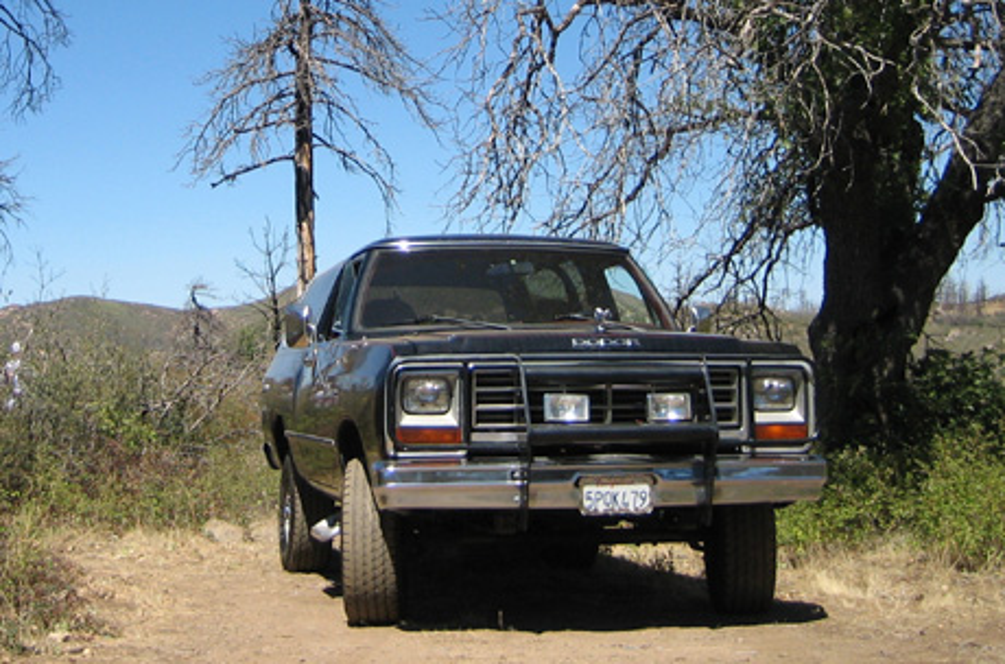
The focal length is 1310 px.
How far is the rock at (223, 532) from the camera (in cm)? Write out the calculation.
Edge pixels: (203, 526), (245, 538)
True span ≈ 34.3 cm
Span in the image = √((245 - 203)² + (538 - 526)²) = 44 px
Depth = focal length × true span / span in the image = 1310 × 34.3 / 44 = 1021.2 cm
